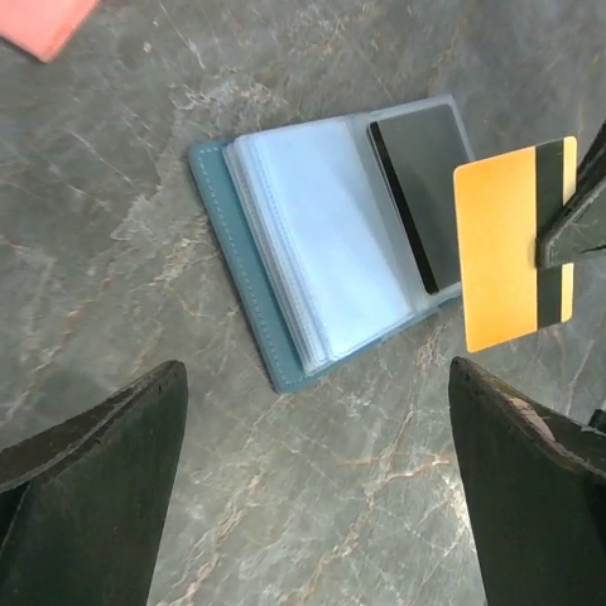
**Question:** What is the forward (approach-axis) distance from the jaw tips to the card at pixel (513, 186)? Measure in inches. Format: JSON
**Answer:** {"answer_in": 3.6}

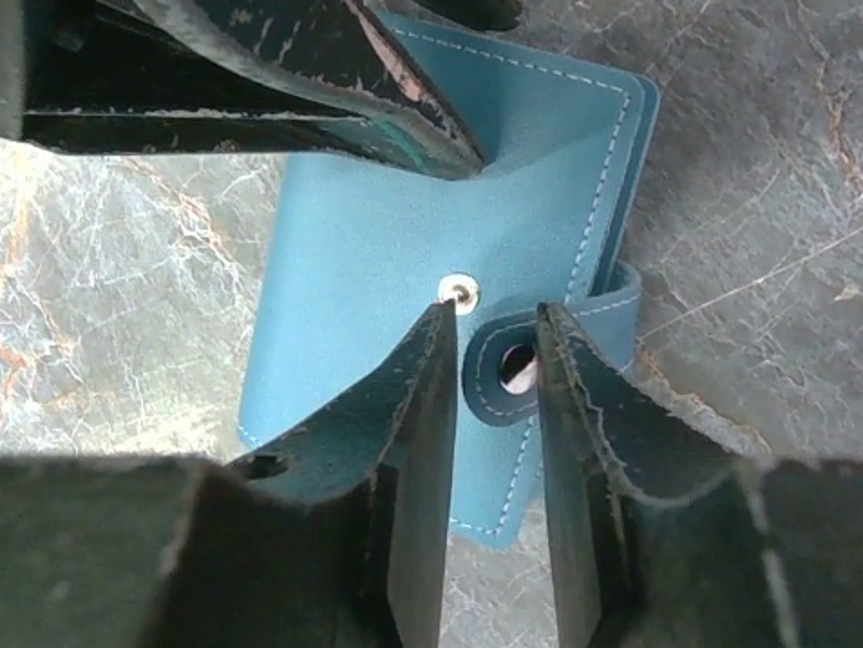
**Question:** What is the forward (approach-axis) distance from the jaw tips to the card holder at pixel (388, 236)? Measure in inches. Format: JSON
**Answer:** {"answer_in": 1.0}

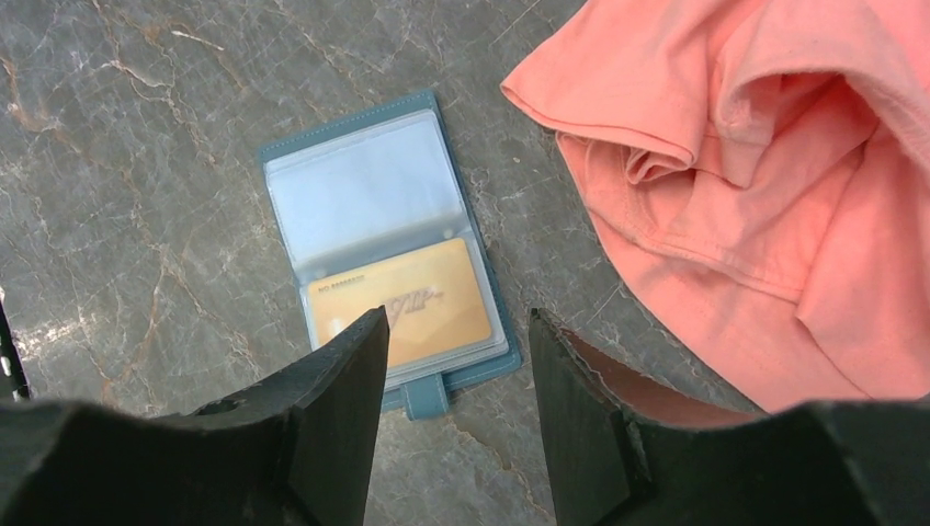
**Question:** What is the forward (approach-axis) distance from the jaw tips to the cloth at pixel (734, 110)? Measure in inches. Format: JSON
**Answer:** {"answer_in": 3.6}

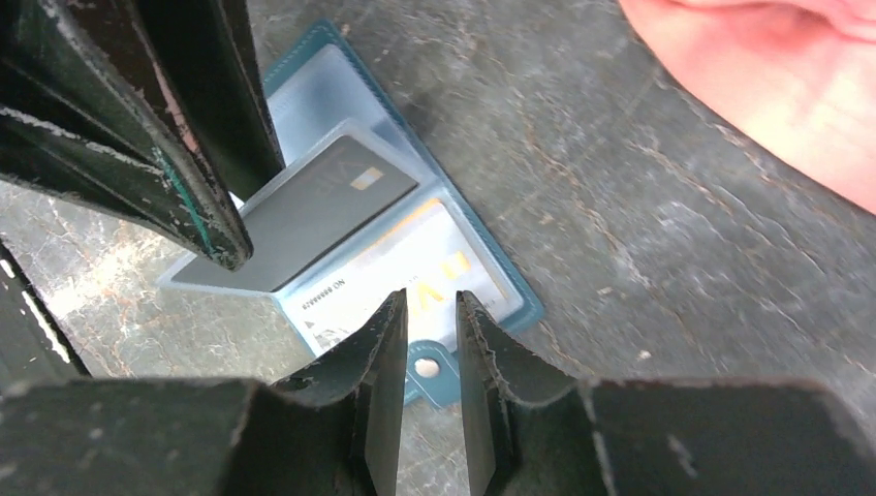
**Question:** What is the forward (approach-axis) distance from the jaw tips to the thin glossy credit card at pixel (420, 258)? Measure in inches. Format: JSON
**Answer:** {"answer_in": 1.5}

